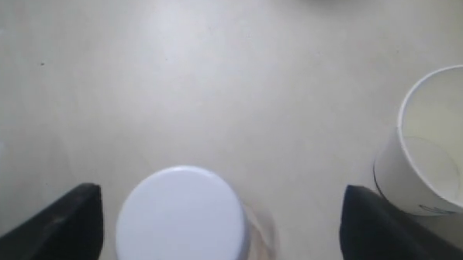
For the fingertips to be even with the white paper cup at pixel column 435, row 143, the arm must advance 13.6cm.
With the gripper as reference, the white paper cup at pixel column 435, row 143 sits to the right.
